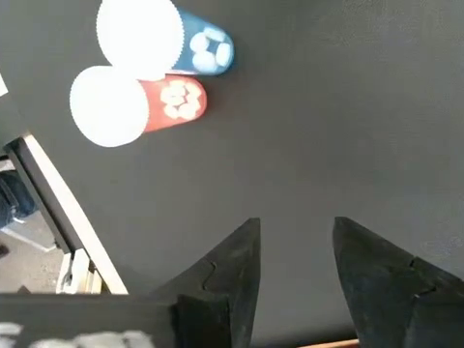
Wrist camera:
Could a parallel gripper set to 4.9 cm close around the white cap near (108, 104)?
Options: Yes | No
Yes
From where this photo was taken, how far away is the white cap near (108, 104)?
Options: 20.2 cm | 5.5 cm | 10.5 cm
10.5 cm
